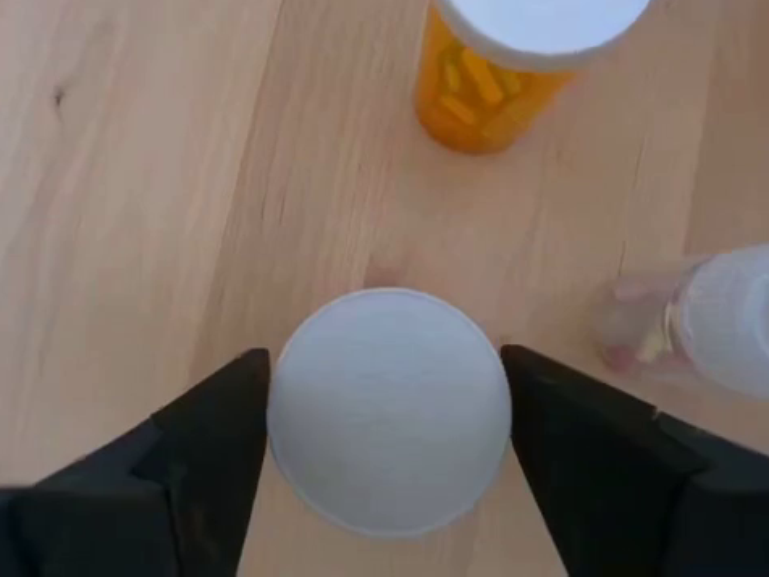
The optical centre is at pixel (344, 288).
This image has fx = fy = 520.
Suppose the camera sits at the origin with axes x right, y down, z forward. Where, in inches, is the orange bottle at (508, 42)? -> (1.3, -1.9, 4.0)
